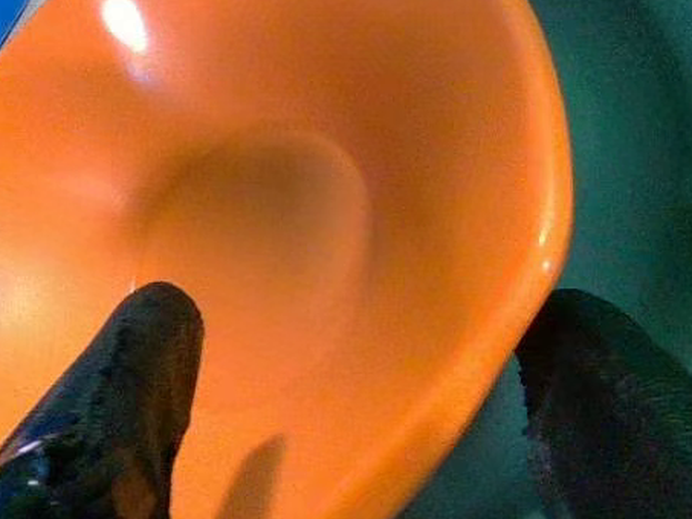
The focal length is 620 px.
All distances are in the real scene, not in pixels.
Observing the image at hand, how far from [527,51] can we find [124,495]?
7.8cm

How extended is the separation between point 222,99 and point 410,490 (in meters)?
0.142

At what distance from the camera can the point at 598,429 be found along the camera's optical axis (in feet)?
0.253

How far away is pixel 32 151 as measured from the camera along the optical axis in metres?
0.210

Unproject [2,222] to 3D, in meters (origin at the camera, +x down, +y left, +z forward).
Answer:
(-0.012, 0.114, 0.199)

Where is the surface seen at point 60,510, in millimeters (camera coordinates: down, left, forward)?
(25, 28, 60)

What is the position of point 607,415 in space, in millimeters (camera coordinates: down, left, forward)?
(18, -30, 75)

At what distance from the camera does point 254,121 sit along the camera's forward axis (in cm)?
18.7

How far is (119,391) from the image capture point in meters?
0.070

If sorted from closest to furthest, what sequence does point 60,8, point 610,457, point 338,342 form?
point 610,457, point 338,342, point 60,8

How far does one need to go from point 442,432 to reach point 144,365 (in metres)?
0.039

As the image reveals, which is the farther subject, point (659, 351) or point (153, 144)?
point (153, 144)

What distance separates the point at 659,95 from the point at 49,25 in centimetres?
19.1

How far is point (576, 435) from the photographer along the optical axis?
8.1cm

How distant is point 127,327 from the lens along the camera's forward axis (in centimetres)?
8.4

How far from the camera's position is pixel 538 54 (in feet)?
0.297

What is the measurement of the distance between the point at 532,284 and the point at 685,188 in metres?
0.057

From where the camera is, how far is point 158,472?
0.240ft

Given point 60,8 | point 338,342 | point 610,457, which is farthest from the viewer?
point 60,8

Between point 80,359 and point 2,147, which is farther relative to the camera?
point 2,147

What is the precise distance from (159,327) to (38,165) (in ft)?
0.487

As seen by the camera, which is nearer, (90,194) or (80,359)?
(80,359)

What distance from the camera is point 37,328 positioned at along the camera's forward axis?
19.4cm
